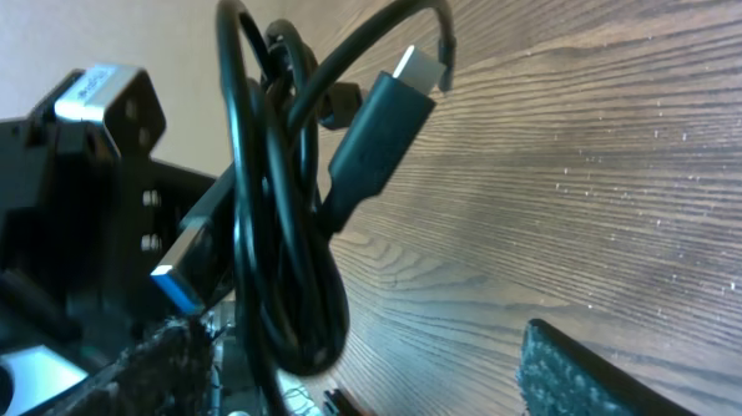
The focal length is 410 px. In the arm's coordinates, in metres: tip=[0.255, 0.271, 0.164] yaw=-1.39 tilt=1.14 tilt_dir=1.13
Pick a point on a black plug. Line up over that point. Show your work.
Black plug: pixel (389, 121)
Where the gripper would land: (711, 296)
Offset right in the image ≈ 0.027 m (as if seen from straight overhead; perspective puts the point's pixel left of the landing spot)
Offset up in the image ≈ 0.044 m
Image right, in the arm's axes = (cos(yaw), sin(yaw)) = (cos(-1.39), sin(-1.39)) = (0.180, -0.984)
Image up, in the arm's axes = (-sin(yaw), cos(yaw)) = (0.984, 0.180)
Move = offset right · image right + offset up · image up = 0.027 · (0.180, -0.984) + 0.044 · (0.984, 0.180) = (0.048, -0.019) m
Goal = tip + move = (0.255, 0.271) + (0.048, -0.019) = (0.303, 0.252) m
Length of the move = √(0.048² + (-0.019)²) = 0.052 m
Lined up before moving (within 0.02 m)? 0.052 ≥ 0.02, so no
